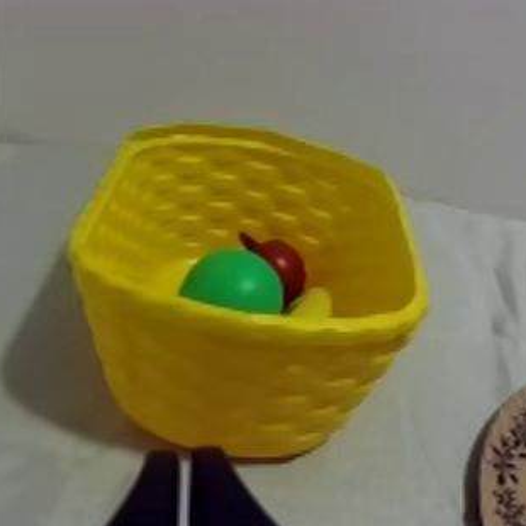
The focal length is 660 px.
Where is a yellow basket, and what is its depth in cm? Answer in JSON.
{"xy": [235, 380], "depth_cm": 32.8}
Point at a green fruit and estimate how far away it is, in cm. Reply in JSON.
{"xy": [231, 279], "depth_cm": 42.4}
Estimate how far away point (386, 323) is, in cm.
31.1
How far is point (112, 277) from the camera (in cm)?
30.9
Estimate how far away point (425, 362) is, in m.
0.459
